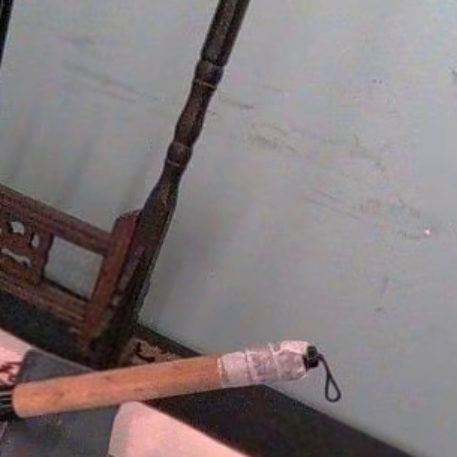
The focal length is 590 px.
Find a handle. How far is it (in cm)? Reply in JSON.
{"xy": [274, 361], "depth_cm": 21.3}
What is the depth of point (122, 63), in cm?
40.1
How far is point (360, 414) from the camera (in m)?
0.44
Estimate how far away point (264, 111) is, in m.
0.39
